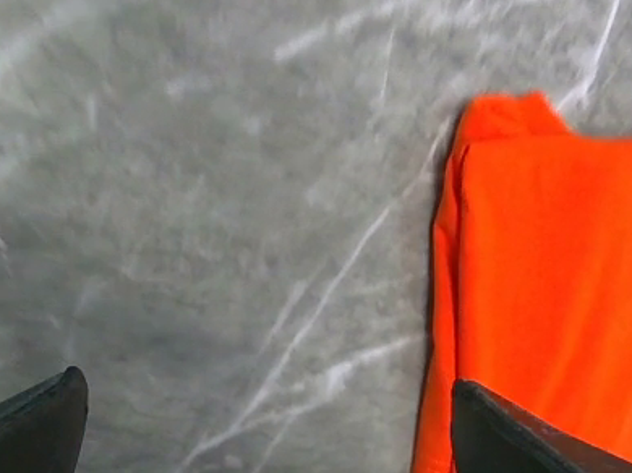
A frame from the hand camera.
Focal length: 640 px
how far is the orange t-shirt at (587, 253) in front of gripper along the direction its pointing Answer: 13.5 cm
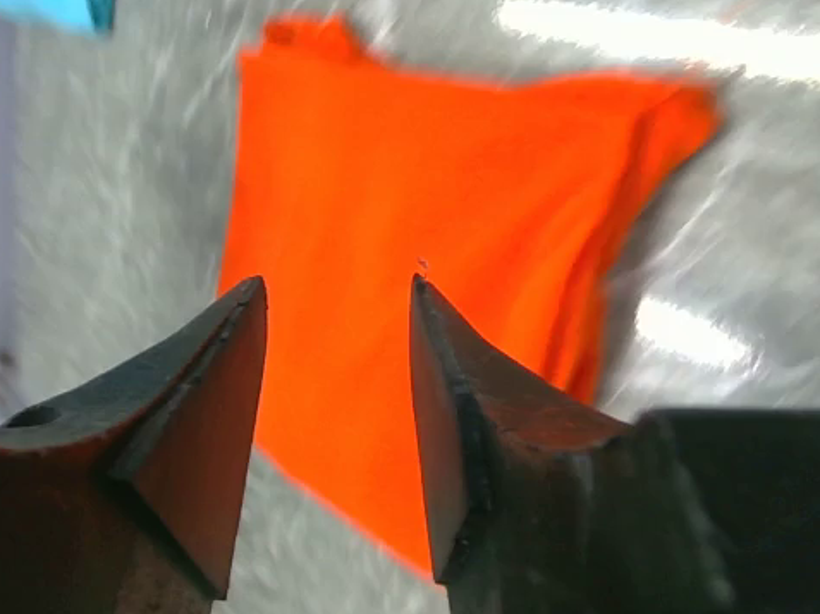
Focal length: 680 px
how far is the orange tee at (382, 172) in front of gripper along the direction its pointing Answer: 10.4 cm
